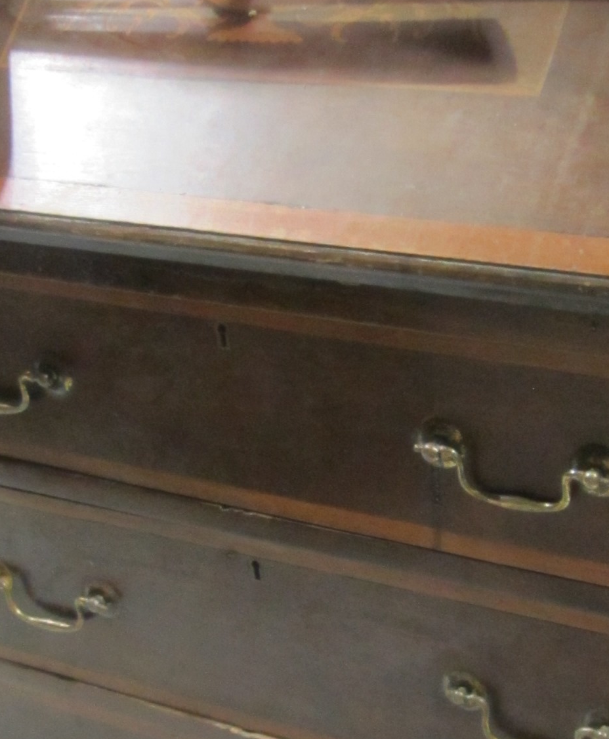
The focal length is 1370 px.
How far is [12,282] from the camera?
1.05 m

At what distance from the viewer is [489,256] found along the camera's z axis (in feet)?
2.69

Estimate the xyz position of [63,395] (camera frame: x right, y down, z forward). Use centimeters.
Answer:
(-18, 2, 107)

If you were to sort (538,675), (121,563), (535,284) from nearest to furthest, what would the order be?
(535,284) → (538,675) → (121,563)

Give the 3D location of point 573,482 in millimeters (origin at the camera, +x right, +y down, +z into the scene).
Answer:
(170, 71, 852)

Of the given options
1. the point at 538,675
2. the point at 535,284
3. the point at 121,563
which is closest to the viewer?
the point at 535,284

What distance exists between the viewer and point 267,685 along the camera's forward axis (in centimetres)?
109

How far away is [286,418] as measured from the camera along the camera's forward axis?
3.19 ft

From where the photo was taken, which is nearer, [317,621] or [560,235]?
[560,235]

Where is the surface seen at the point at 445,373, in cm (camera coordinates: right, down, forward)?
(9, 0, 89)

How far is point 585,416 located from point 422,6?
0.32 m

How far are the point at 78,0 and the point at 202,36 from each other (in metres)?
0.13

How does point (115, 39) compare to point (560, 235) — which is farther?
point (115, 39)

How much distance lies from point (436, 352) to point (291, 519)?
20 cm

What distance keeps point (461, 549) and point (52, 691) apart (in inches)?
18.7

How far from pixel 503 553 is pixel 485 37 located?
13.6 inches

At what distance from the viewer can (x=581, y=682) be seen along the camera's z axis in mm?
928

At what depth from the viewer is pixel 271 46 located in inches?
39.7

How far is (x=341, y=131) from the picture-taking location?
0.93m

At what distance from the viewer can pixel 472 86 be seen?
2.99 ft

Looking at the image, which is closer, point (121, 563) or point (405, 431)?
point (405, 431)

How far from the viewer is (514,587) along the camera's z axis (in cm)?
92

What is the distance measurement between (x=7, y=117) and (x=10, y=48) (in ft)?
0.24
